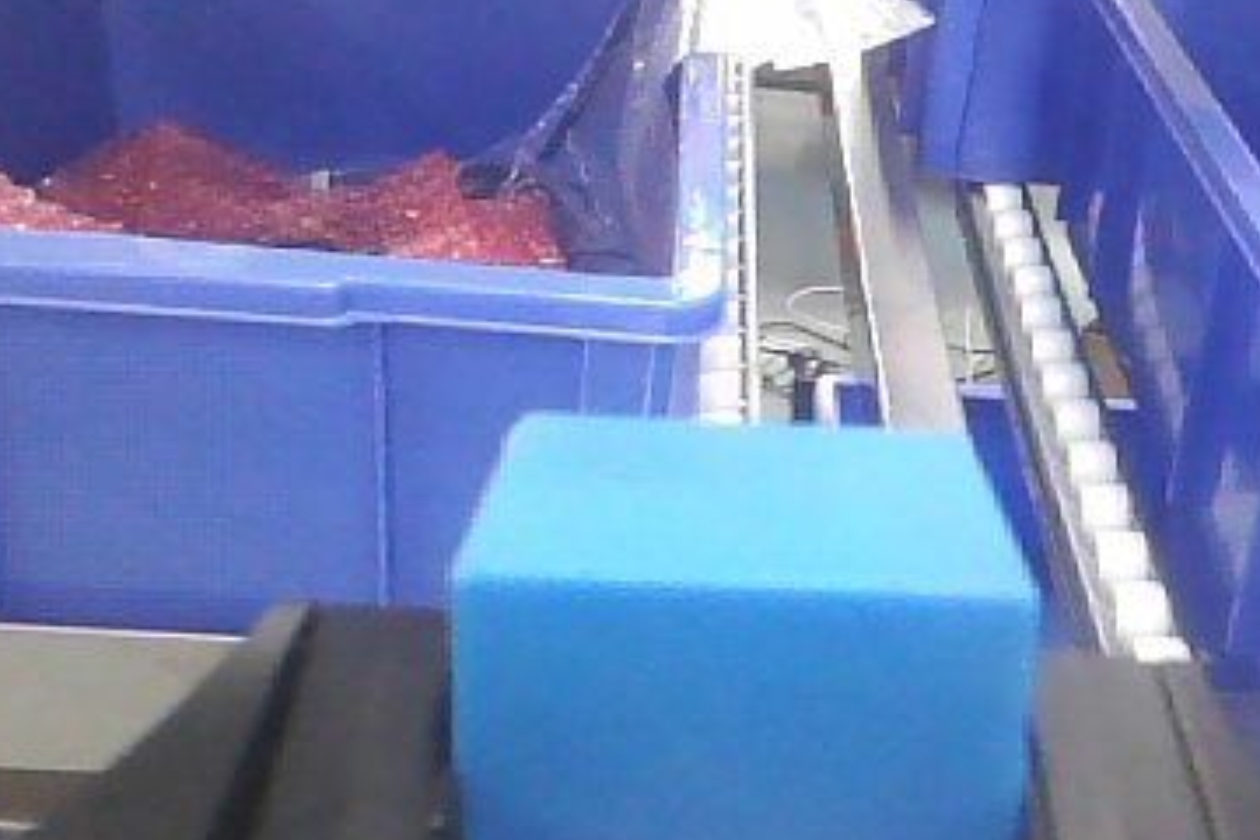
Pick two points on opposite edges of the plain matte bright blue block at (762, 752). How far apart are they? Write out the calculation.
True size ≈ 3.3 cm
Edges: (456, 745), (1022, 759)
Size in pixels = √((1022 - 456)² + (759 - 745)²) = 566 px
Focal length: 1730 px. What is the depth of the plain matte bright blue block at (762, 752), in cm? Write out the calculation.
Distance from the camera = focal length · true size / size in pixels = 1730 · 3.3 / 566 = 10.1 cm
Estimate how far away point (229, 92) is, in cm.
96.9
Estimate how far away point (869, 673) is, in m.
0.098
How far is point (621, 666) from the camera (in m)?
0.098
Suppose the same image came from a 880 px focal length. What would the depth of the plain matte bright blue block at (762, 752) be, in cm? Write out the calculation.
Distance from the camera = focal length · true size / size in pixels = 880 · 3.3 / 566 = 5.1 cm
